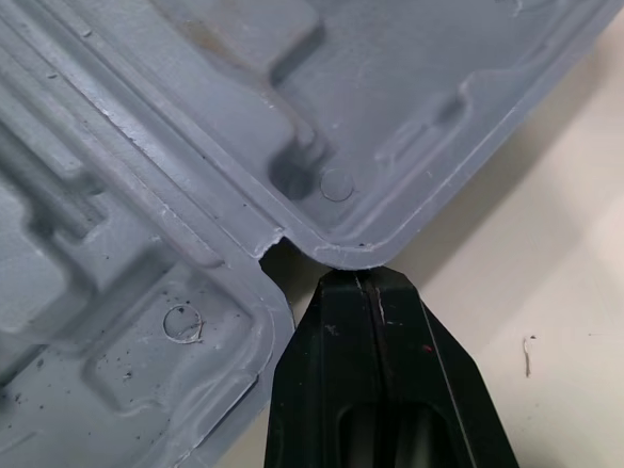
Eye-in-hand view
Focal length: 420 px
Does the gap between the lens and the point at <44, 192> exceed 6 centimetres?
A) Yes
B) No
A
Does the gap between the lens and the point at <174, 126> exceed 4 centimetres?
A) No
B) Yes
B
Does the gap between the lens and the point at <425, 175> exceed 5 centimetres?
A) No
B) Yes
B
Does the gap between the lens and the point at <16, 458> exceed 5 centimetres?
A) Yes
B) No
A
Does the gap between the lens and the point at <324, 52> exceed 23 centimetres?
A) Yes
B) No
B
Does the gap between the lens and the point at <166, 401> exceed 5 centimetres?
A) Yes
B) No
A
